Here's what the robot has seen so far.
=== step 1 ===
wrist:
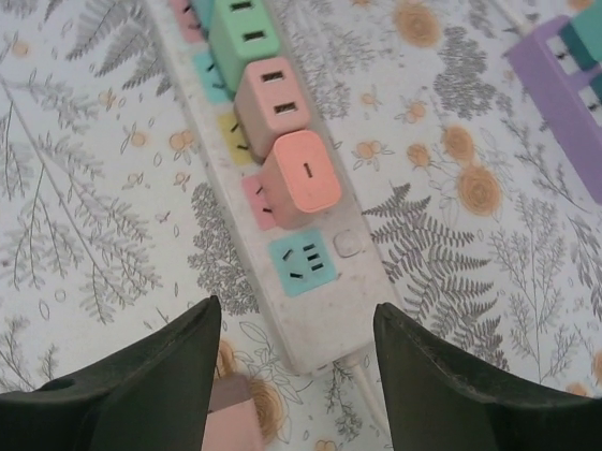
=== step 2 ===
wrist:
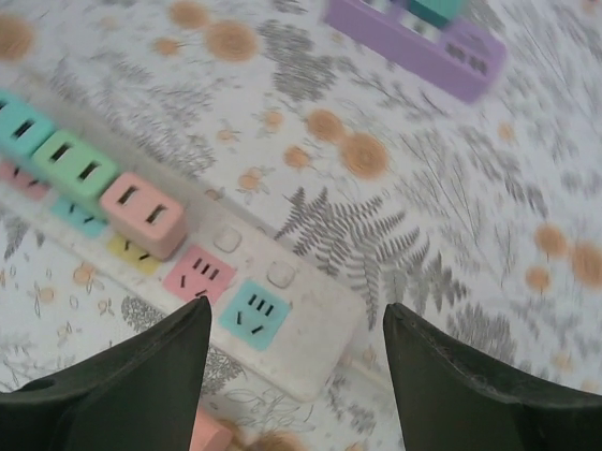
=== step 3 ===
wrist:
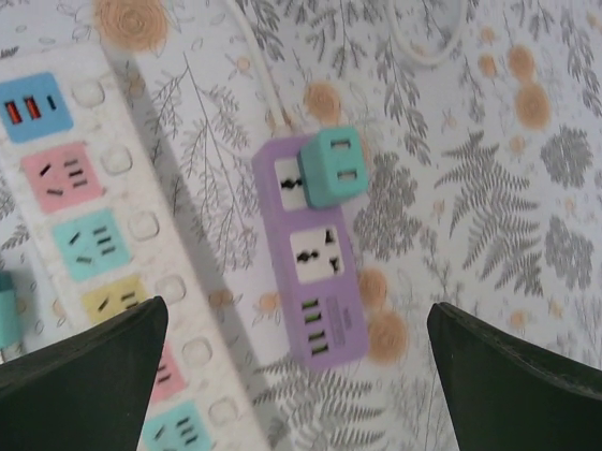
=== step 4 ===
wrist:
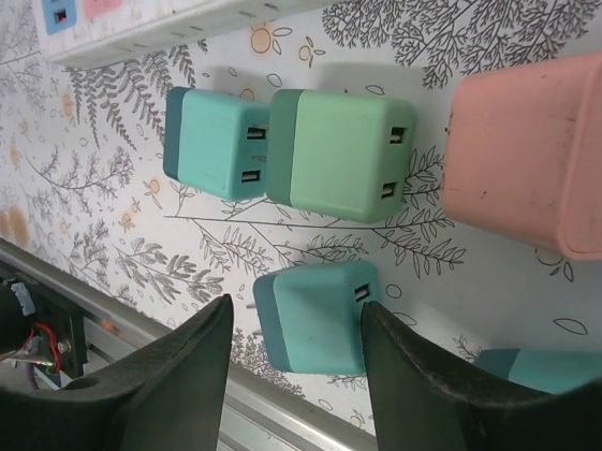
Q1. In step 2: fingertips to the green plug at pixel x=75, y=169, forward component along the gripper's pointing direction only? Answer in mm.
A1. 97 mm

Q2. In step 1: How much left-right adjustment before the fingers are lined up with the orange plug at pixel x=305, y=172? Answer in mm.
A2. 3 mm to the right

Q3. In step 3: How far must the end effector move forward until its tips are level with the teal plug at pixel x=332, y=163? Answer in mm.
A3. 113 mm

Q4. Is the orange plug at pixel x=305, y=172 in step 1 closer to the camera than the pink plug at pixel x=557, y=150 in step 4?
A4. no

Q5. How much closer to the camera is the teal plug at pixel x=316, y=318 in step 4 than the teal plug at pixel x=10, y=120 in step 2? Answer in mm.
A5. 66 mm

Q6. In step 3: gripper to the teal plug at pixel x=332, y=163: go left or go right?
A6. right

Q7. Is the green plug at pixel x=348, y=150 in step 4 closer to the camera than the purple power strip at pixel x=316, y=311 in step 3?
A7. yes

